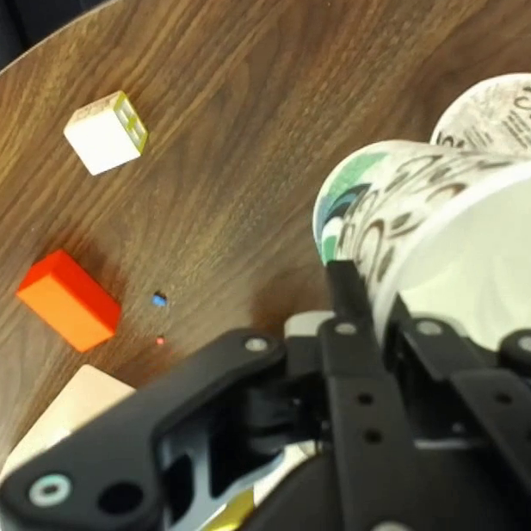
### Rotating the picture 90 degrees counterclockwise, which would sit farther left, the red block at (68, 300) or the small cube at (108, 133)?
the small cube

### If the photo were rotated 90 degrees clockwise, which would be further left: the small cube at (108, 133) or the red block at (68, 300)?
the red block

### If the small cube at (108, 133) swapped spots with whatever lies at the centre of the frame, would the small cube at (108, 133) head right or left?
right

